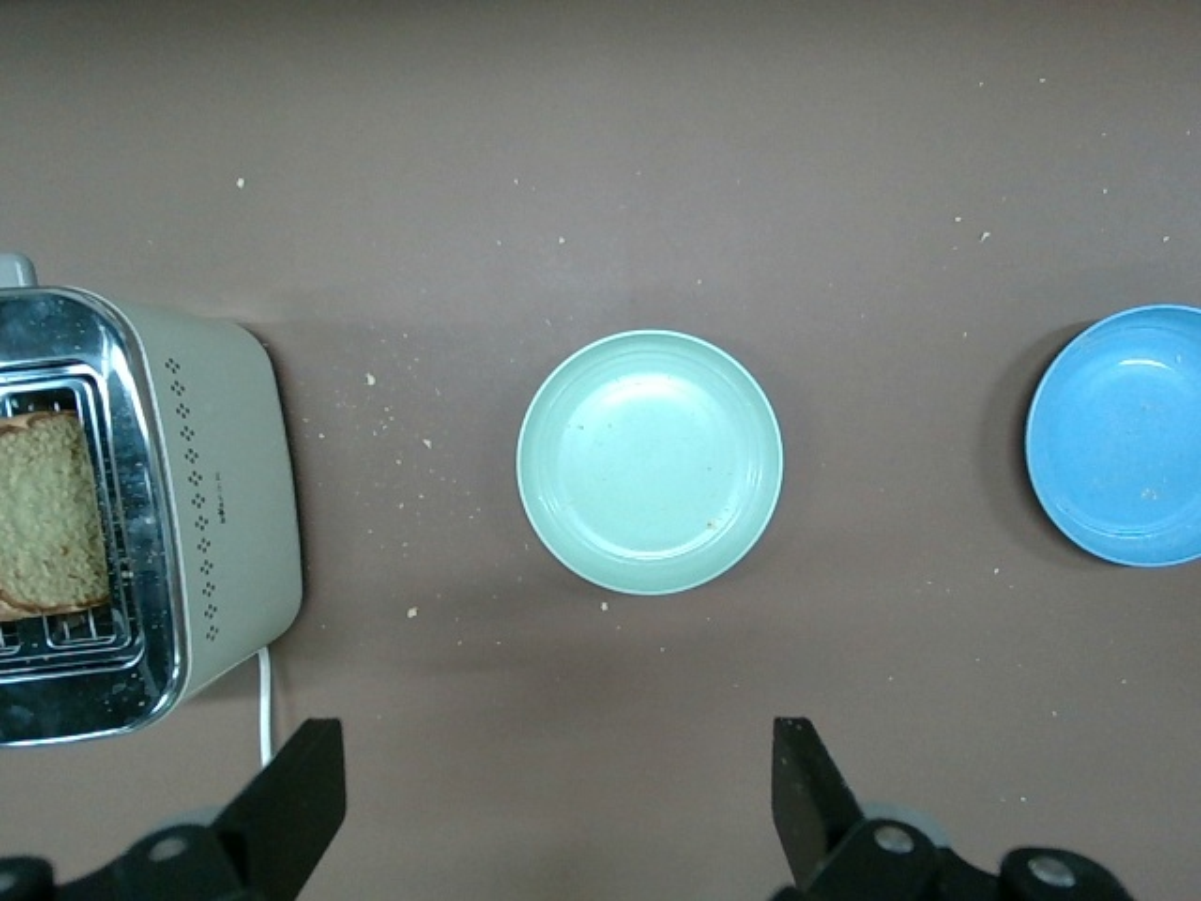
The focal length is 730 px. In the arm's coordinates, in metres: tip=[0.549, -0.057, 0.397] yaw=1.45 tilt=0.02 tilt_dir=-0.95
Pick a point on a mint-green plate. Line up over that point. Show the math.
Mint-green plate: at (648, 445)
Going straight down, the gripper lands at: (600, 487)
Error right in the picture ≈ 0.038 m
Error up in the picture ≈ 0.031 m
Picture right, in the arm's axes = (cos(yaw), sin(yaw)) = (cos(1.45), sin(1.45)) = (0.121, 0.993)
Picture up, in the arm's axes = (-sin(yaw), cos(yaw)) = (-0.993, 0.121)
Move = error right × picture right + error up × picture up = 0.038 × (0.121, 0.993) + 0.031 × (-0.993, 0.121) = (-0.026, 0.041) m
New position = tip + move = (0.549, -0.057) + (-0.026, 0.041) = (0.523, -0.016) m
Distance to move = √((-0.026)² + 0.041²) = 0.049 m
Lined up before the move (within 0.02 m)? 0.049 ≥ 0.02, so no
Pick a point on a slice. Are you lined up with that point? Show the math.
Slice: at (51, 539)
Going straight down, the gripper lands at: (600, 487)
Error right in the picture ≈ -0.282 m
Error up in the picture ≈ 0.003 m
Picture right, in the arm's axes = (cos(yaw), sin(yaw)) = (cos(1.45), sin(1.45)) = (0.121, 0.993)
Picture up, in the arm's axes = (-sin(yaw), cos(yaw)) = (-0.993, 0.121)
Move = error right × picture right + error up × picture up = -0.282 × (0.121, 0.993) + 0.003 × (-0.993, 0.121) = (-0.037, -0.280) m
New position = tip + move = (0.549, -0.057) + (-0.037, -0.280) = (0.512, -0.337) m
Distance to move = √((-0.037)² + (-0.280)²) = 0.282 m
Lined up (within 0.02 m)? 0.282 ≥ 0.02, so no
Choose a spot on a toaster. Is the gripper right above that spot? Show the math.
Toaster: at (173, 395)
Going straight down, the gripper lands at: (600, 487)
Error right in the picture ≈ -0.237 m
Error up in the picture ≈ 0.077 m
Picture right, in the arm's axes = (cos(yaw), sin(yaw)) = (cos(1.45), sin(1.45)) = (0.121, 0.993)
Picture up, in the arm's axes = (-sin(yaw), cos(yaw)) = (-0.993, 0.121)
Move = error right × picture right + error up × picture up = -0.237 × (0.121, 0.993) + 0.077 × (-0.993, 0.121) = (-0.105, -0.226) m
New position = tip + move = (0.549, -0.057) + (-0.105, -0.226) = (0.444, -0.283) m
Distance to move = √((-0.105)² + (-0.226)²) = 0.249 m
Lined up (within 0.02 m)? 0.249 ≥ 0.02, so no
